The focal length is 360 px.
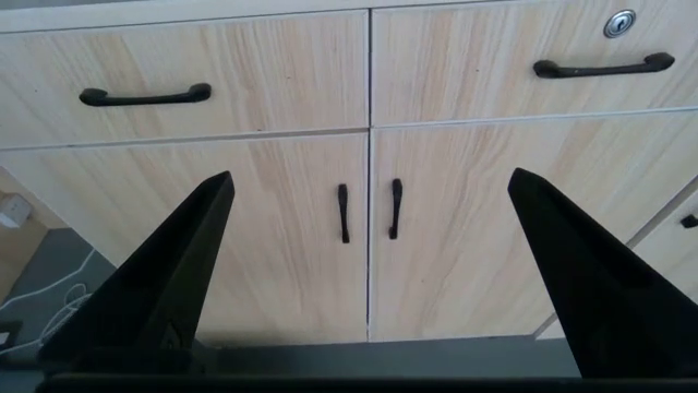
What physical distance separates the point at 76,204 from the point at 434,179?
0.542m

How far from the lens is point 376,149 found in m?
0.460

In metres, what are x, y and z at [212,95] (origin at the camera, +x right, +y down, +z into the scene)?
(-0.150, -0.113, 0.406)

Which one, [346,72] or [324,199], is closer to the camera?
[346,72]

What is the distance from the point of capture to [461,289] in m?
0.795

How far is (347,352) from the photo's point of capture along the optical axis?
110.1 cm

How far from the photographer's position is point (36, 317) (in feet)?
4.232

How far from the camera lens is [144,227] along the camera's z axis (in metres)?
0.606

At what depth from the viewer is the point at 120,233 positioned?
61.7 cm

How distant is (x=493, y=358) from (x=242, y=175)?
968mm

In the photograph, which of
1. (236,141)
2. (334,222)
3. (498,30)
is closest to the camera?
(498,30)

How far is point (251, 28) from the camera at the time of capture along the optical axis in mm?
349

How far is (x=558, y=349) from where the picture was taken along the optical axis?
1071 millimetres

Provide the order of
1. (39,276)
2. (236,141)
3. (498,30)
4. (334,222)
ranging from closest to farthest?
(498,30), (236,141), (334,222), (39,276)

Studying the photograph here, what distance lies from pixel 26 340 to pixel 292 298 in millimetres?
1108

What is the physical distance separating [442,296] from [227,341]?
650mm

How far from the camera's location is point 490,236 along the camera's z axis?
620mm

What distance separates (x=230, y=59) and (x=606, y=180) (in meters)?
0.552

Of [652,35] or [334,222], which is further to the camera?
[334,222]

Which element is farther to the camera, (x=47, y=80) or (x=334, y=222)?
(x=334, y=222)

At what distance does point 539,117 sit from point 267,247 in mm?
459

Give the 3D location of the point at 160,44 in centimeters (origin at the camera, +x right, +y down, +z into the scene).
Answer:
(-18.5, -15.3, 36.1)

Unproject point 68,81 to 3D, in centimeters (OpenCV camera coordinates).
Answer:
(-30.3, -12.5, 39.2)
